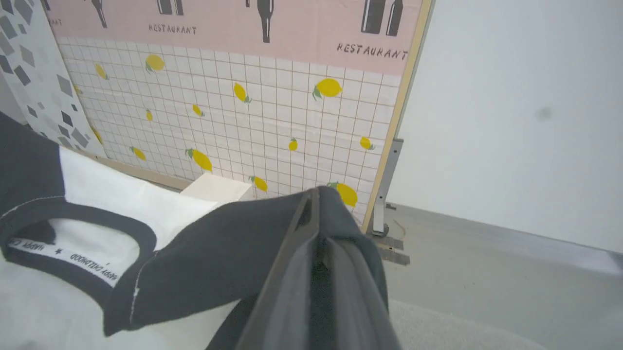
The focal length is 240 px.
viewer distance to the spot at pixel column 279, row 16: 24.1 inches
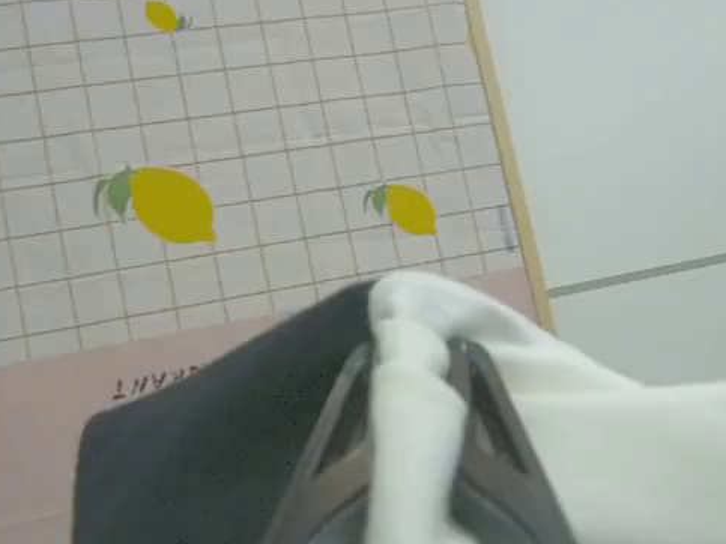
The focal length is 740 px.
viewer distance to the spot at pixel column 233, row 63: 32.8 inches
